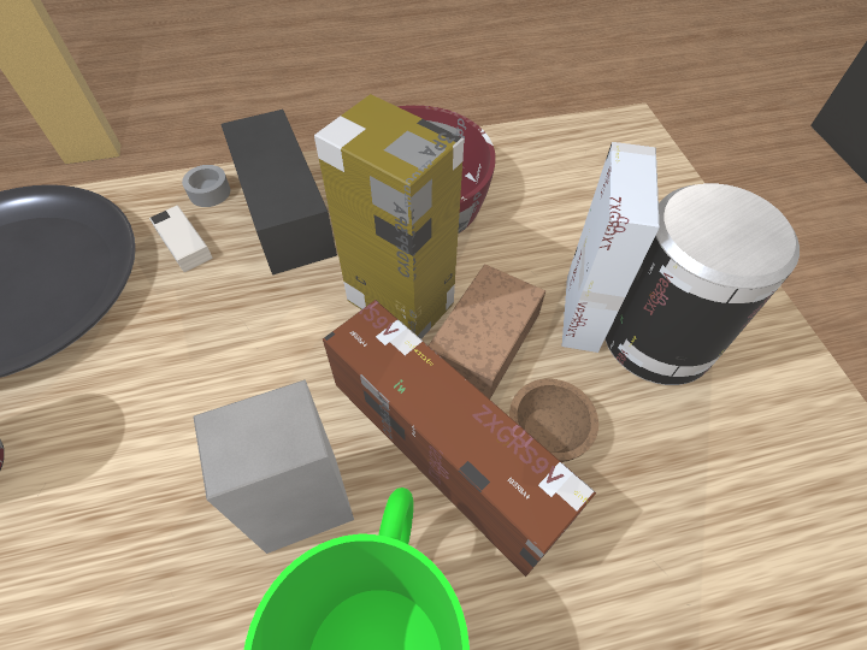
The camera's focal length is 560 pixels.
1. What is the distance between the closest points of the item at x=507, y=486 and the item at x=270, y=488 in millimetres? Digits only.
31
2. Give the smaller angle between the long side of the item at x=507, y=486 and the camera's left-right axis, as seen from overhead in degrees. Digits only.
45
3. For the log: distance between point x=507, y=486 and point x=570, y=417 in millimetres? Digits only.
93
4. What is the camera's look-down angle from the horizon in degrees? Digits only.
56
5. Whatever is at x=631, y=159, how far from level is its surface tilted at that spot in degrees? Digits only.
0
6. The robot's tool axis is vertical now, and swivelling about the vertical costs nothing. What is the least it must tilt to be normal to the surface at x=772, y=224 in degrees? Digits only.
0
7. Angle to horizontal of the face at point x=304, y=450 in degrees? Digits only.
0
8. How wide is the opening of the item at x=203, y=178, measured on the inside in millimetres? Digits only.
24
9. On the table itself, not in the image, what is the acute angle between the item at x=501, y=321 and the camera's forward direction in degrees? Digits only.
29
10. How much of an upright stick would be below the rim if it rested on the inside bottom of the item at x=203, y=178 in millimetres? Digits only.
11
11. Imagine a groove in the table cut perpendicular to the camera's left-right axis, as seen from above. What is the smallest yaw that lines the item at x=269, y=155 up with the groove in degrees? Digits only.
23
